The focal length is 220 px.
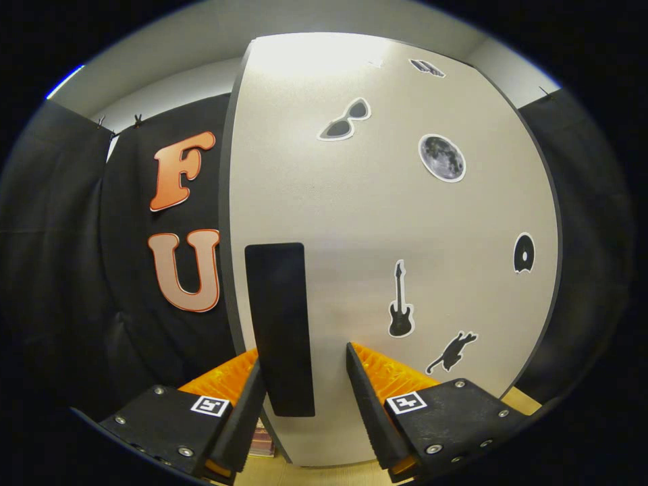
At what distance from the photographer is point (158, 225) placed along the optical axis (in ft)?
2.033

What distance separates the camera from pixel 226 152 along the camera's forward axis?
0.142 metres

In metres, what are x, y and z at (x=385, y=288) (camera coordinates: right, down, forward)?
(0.048, 0.039, 0.158)

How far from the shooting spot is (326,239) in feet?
0.504

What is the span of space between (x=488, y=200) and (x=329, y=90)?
0.650 feet

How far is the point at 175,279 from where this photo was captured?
0.637 meters

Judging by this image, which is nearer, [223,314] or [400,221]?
[400,221]

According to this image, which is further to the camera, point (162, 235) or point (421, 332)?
point (162, 235)

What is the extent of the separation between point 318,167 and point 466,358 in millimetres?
263

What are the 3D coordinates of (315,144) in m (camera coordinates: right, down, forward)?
(-0.005, -0.088, 0.155)

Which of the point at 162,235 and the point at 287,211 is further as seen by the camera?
the point at 162,235

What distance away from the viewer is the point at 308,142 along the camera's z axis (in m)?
0.154

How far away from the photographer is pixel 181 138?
63.6 centimetres

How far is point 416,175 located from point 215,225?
2.218 feet

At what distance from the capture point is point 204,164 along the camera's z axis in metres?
0.643

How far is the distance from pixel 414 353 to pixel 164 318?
0.871 m

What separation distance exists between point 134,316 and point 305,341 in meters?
0.824

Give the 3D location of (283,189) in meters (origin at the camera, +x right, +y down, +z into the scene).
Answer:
(-0.028, -0.044, 0.150)

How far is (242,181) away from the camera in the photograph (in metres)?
0.143

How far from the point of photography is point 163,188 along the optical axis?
0.620 metres

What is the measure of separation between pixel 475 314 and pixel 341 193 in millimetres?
188
